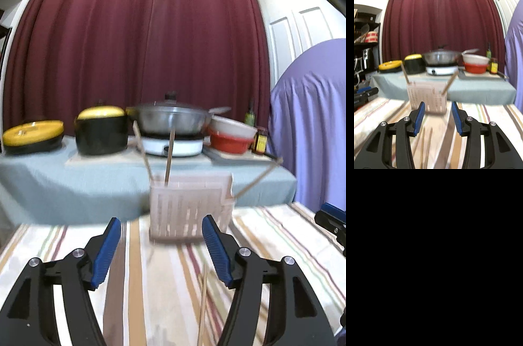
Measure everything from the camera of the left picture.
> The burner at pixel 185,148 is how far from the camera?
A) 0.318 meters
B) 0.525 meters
B) 0.525 meters
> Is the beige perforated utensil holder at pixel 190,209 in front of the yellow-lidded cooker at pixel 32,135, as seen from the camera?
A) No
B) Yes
B) Yes
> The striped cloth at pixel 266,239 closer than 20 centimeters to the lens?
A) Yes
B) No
B) No
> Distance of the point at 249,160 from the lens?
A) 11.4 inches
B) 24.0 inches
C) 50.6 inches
B) 24.0 inches
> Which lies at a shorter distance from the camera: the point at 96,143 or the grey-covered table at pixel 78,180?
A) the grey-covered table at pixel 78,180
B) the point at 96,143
A) the grey-covered table at pixel 78,180
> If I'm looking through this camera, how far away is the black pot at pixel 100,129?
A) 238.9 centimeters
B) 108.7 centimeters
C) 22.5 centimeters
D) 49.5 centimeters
D) 49.5 centimeters
